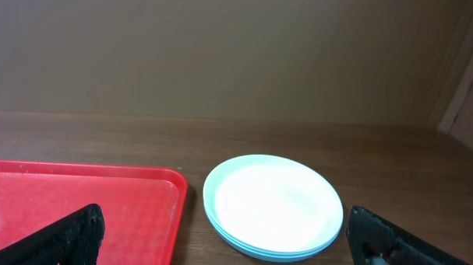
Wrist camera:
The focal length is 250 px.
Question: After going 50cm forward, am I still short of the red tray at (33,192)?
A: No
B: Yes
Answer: A

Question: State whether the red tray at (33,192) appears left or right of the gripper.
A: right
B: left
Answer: B

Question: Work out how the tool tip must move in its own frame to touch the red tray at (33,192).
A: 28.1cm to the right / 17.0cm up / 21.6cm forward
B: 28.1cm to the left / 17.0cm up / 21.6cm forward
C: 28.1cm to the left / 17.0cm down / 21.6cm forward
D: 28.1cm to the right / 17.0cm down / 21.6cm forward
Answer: C

